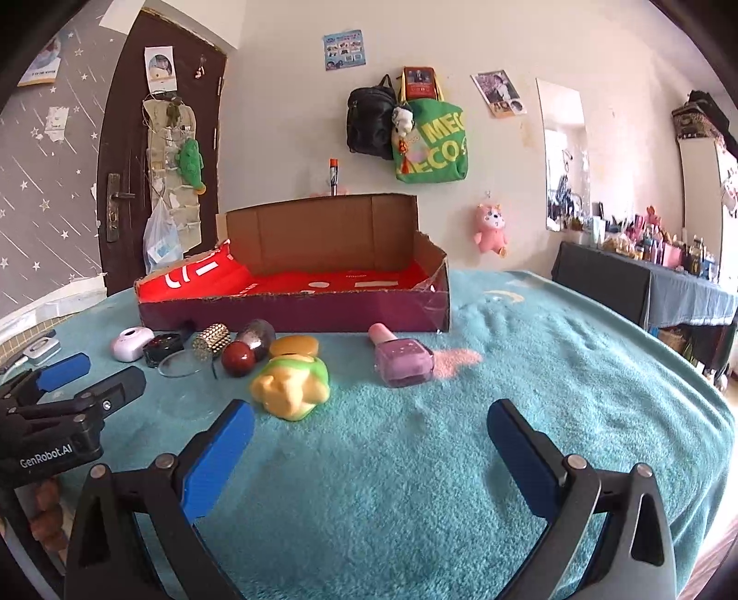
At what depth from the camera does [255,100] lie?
3.595 ft

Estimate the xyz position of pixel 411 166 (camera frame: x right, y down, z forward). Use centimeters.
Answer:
(17.3, -63.6, 103.7)

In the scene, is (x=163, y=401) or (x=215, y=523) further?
(x=163, y=401)

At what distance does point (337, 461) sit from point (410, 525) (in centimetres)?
4.7

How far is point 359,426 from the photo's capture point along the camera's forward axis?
0.145 meters

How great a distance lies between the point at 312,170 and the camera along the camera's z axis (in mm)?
1227

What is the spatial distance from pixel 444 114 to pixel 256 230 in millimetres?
982

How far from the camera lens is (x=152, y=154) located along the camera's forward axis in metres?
0.754

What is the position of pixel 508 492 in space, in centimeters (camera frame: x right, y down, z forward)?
(5.9, 7.3, 9.4)

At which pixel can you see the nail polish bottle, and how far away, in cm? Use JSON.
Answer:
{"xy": [405, 363], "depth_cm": 18.0}

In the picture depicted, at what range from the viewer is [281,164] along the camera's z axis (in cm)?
122.7

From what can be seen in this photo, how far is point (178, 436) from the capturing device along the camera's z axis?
4.96 inches

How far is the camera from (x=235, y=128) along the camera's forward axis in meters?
1.162

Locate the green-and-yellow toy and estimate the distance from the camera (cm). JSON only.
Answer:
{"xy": [290, 386], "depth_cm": 13.6}

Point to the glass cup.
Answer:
(182, 365)

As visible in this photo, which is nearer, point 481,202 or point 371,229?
point 371,229

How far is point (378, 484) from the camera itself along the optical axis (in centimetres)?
10.7

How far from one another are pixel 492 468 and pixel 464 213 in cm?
131.1

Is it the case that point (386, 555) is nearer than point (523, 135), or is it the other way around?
point (386, 555)

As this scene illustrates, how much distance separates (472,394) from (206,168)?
159.6cm
